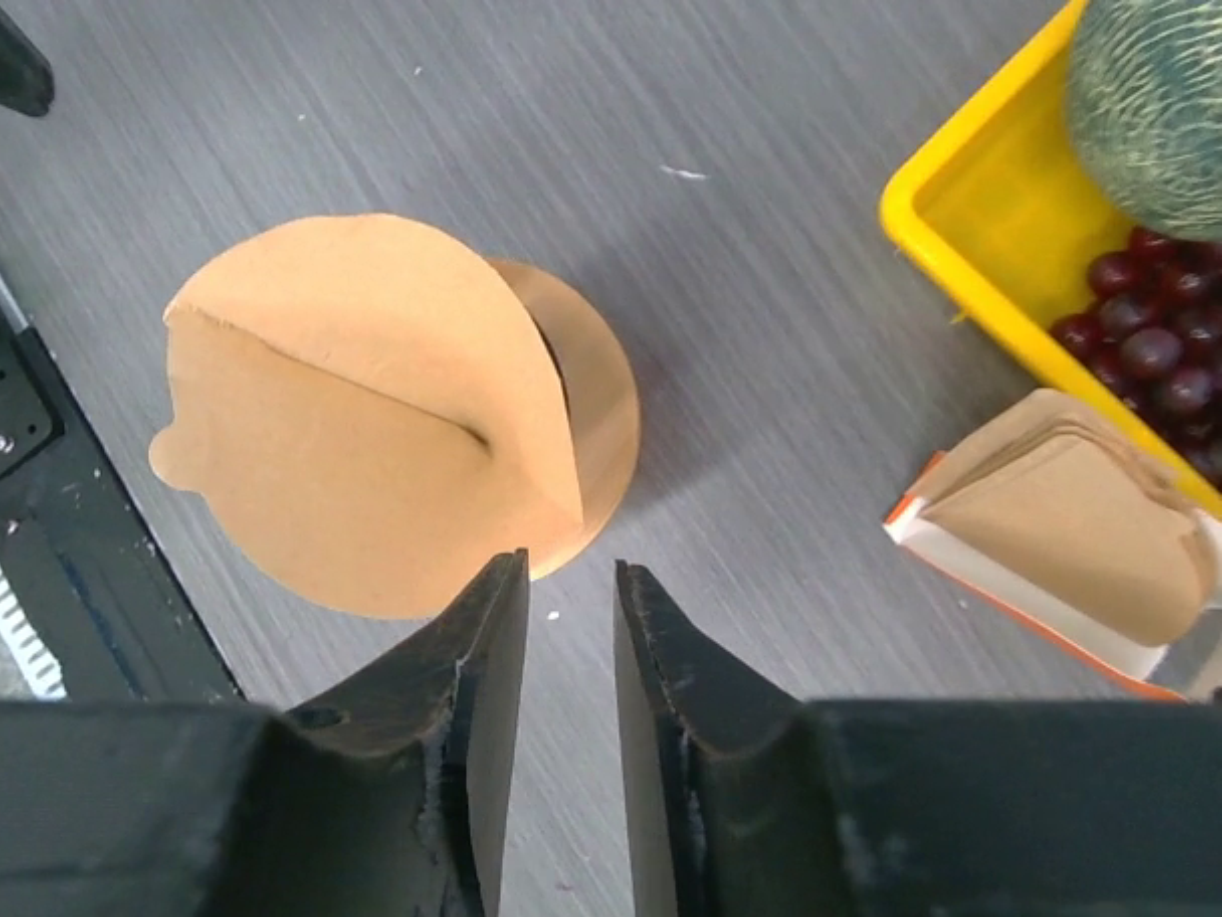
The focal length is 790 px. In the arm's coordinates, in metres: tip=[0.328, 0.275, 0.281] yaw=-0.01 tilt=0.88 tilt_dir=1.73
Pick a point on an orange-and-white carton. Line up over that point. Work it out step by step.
Orange-and-white carton: at (1066, 527)
Where the gripper would land: (680, 514)
Error right in the picture ≈ 0.161 m
Error up in the picture ≈ 0.000 m
Picture right, in the arm's axes = (cos(yaw), sin(yaw)) = (cos(-0.01), sin(-0.01)) = (1.000, -0.010)
Picture up, in the arm's axes = (-sin(yaw), cos(yaw)) = (0.010, 1.000)
Move = error right × picture right + error up × picture up = 0.161 × (1.000, -0.010) + 0.000 × (0.010, 1.000) = (0.161, -0.002) m
Target = tip + move = (0.328, 0.275) + (0.161, -0.002) = (0.489, 0.273) m
Length of the move = √(0.161² + (-0.002)²) = 0.161 m
Already lined up (within 0.02 m)? 0.161 ≥ 0.02, so no
